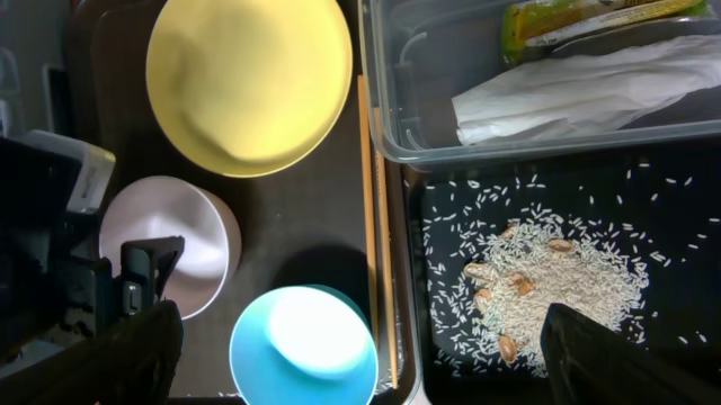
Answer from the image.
how far do I still have to push forward to be even with the light blue dish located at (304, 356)
Give it in centimetres.
Along the tool axis, the light blue dish sits beyond the tool tip by 16.9cm.
need to line up on the light blue dish, how much each way
Give it in centimetres.
To line the gripper up with the light blue dish, it should move 4.8cm to the left and 19.3cm down.
How far should the hand move laterally to line up with the black tray located at (682, 294)? Give it in centimetres.
Measured left/right from the fingertips, the black tray located at (682, 294) sits 24.6cm to the right.
